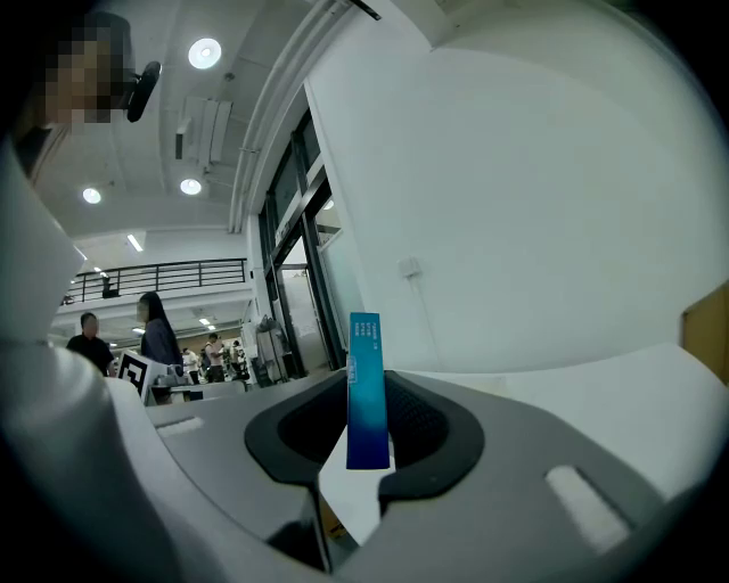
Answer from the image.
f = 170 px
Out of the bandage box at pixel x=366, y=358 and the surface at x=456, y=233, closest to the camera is the bandage box at pixel x=366, y=358.
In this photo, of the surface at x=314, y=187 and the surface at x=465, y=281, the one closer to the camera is the surface at x=465, y=281.
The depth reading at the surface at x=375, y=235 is 38.1 inches.
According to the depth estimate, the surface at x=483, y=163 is 20.0 inches from the camera.
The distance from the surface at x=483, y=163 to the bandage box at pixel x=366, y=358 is 32.3 inches.
